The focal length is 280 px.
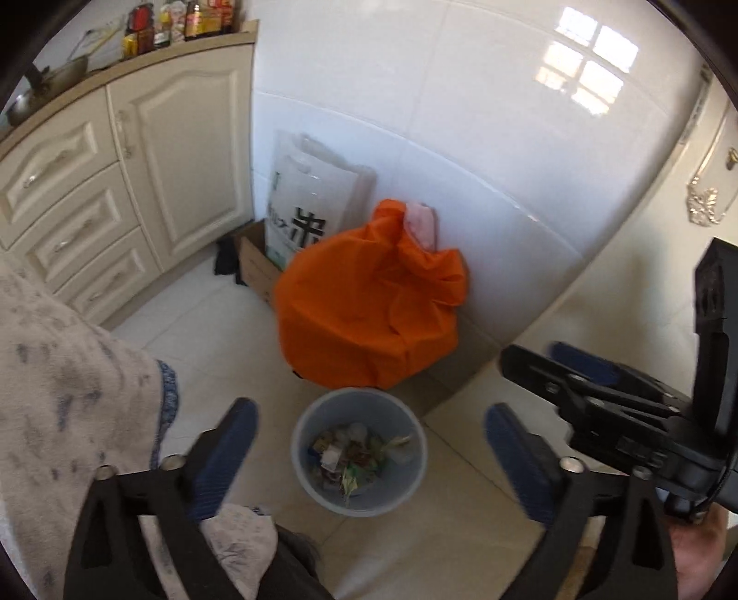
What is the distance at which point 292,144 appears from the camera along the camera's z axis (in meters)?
0.54

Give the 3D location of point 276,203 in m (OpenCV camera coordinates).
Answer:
(-0.226, -0.288, 0.630)

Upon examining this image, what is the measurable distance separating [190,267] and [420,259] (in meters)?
0.85

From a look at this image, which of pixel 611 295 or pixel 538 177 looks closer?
pixel 611 295

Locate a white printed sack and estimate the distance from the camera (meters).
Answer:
(305, 208), 0.584 meters

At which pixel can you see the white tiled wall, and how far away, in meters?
[438,139], 0.416 meters

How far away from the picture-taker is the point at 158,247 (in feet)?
2.36

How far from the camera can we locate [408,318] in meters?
0.53

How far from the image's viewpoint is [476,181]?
426 millimetres

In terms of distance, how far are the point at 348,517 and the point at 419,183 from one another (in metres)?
0.80

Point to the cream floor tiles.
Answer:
[217,323]

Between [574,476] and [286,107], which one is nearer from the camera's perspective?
[574,476]

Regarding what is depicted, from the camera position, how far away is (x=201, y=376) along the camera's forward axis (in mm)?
745

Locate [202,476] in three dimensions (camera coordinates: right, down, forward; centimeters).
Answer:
(-4.9, 4.4, 6.5)

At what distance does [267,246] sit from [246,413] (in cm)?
74.8

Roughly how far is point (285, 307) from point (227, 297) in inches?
20.76

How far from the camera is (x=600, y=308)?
33.0 cm

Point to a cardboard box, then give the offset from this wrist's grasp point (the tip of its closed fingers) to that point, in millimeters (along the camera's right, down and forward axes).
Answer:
(256, 266), offset (-345, -209, 692)

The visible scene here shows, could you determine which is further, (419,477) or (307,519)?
(307,519)

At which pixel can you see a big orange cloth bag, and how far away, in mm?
(374, 296), 547 mm

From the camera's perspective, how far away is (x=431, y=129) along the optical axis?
411 millimetres

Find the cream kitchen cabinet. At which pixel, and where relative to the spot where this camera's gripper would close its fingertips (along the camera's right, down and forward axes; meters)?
(185, 166), offset (-0.531, -0.484, 0.485)

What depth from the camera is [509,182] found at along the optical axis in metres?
0.39
